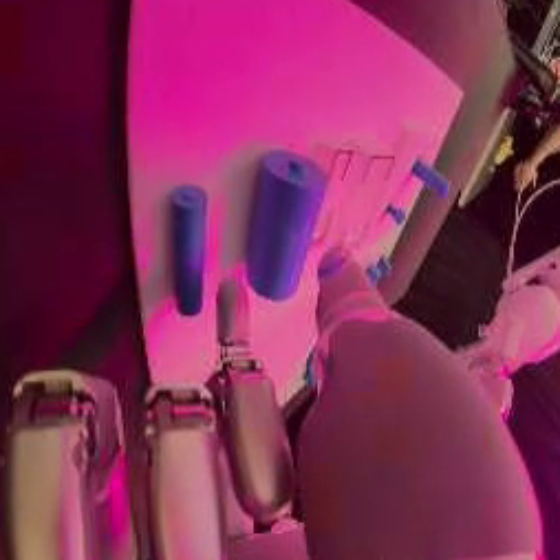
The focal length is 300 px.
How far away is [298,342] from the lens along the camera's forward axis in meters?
0.323

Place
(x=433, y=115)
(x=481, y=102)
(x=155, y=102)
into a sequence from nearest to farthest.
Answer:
(x=155, y=102) < (x=433, y=115) < (x=481, y=102)

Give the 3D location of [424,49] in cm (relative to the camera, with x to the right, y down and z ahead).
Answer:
(11.0, -15.4, 20.1)

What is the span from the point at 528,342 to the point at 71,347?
45.8 centimetres

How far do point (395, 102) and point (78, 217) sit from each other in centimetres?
21.9

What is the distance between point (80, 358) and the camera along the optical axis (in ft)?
0.378

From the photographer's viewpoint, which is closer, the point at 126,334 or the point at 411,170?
the point at 126,334

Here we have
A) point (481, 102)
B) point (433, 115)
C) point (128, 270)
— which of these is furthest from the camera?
point (481, 102)

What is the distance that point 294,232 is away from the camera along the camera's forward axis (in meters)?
0.145

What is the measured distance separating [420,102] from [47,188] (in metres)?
0.277

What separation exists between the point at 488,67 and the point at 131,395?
532 mm

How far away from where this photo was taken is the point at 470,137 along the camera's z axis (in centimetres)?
45.9

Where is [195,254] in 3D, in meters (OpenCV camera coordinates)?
(-0.035, -0.009, 0.120)

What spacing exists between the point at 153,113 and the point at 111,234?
0.040 meters

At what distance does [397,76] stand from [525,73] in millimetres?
573

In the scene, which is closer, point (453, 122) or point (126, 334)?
point (126, 334)

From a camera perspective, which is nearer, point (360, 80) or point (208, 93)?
point (208, 93)

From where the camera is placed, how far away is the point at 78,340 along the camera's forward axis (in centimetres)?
11.1

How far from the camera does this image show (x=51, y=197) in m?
0.081

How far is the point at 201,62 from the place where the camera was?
0.323 ft

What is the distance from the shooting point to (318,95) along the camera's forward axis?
151 mm

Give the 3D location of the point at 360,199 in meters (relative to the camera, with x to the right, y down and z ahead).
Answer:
(0.058, -0.049, 0.213)

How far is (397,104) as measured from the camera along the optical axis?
215 mm
